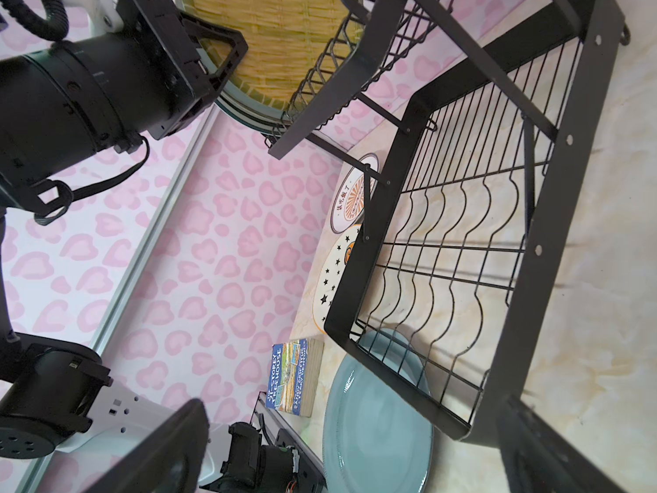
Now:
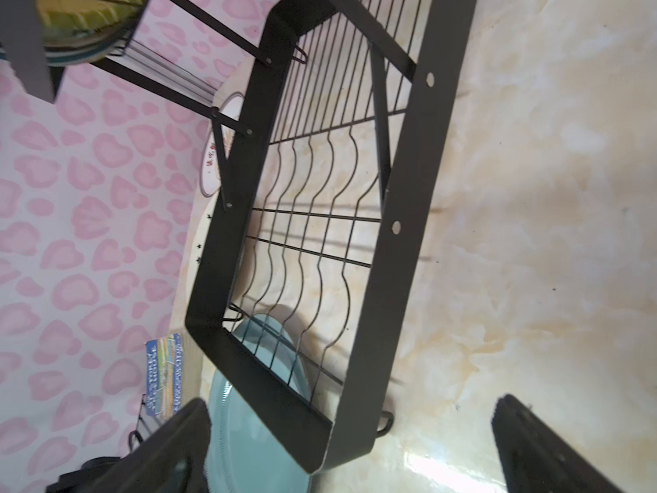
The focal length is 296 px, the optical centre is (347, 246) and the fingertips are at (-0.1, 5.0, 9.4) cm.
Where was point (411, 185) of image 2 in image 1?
[553, 219]
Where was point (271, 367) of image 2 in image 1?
[399, 371]
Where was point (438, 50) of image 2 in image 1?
[577, 118]
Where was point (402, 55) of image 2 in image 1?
[545, 120]
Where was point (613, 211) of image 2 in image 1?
out of view
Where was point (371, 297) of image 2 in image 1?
[512, 305]
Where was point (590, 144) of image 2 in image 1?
out of view
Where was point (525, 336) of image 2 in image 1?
[656, 363]
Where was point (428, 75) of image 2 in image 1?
[568, 136]
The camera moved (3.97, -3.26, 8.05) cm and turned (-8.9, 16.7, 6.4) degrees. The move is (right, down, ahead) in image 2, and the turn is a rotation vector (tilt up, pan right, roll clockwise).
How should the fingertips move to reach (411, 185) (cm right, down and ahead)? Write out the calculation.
Match in image 1: (553, 219)
Lens distortion: small, but non-square pixels can throw off triangulation
Depth by eye ≈ 19.3 cm
Right of the camera ≈ 4.2 cm
Down from the camera ≈ -3.7 cm
Offset = (right, down, depth) - fingertips = (4.2, -3.7, 19.3) - (-0.1, 5.0, 9.4) = (4.3, -8.7, 9.9) cm
Between the fingers? no
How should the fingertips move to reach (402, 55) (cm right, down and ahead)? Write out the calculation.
Match in image 1: (545, 120)
Lens distortion: small, but non-square pixels can throw off triangulation
Depth by eye ≈ 17.9 cm
Right of the camera ≈ 3.3 cm
Down from the camera ≈ -10.8 cm
Offset = (right, down, depth) - fingertips = (3.3, -10.8, 17.9) - (-0.1, 5.0, 9.4) = (3.4, -15.8, 8.5) cm
Between the fingers? no
